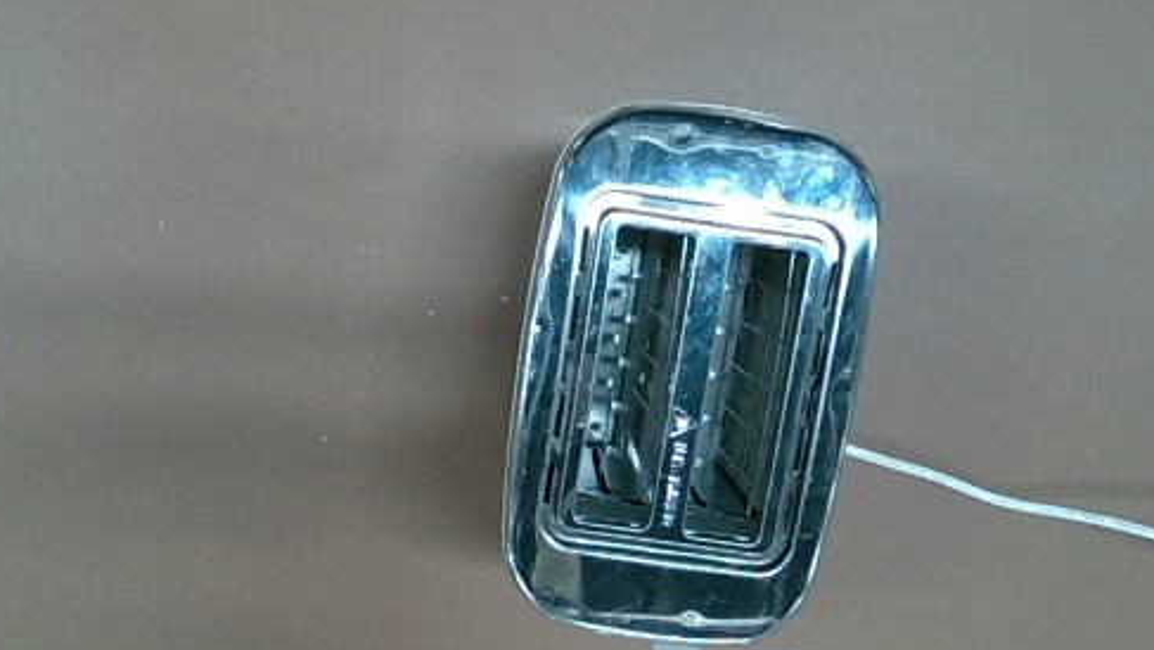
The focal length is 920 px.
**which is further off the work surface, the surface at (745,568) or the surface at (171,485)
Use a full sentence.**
Of the surface at (745,568) and the surface at (171,485), the surface at (745,568) is higher.

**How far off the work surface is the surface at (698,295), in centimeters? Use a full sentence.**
The surface at (698,295) is 18.2 centimetres above the work surface.

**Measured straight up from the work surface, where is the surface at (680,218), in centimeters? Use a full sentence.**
Relative to the work surface, the height of the surface at (680,218) is 18.3 centimetres.

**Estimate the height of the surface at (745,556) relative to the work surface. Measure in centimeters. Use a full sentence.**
Relative to the work surface, the height of the surface at (745,556) is 18.1 centimetres.

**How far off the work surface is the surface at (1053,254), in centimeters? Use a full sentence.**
Measured up from the work surface, the surface at (1053,254) is at 0.0 centimetres.

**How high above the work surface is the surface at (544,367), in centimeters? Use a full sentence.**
Measured up from the work surface, the surface at (544,367) is at 17.9 centimetres.

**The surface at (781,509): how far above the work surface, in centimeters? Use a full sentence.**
The surface at (781,509) is 17.6 centimetres above the work surface.

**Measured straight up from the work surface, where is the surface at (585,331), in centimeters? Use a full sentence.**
The surface at (585,331) is 18.0 centimetres above the work surface.

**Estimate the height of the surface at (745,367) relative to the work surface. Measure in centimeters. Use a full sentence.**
Measured up from the work surface, the surface at (745,367) is at 13.8 centimetres.

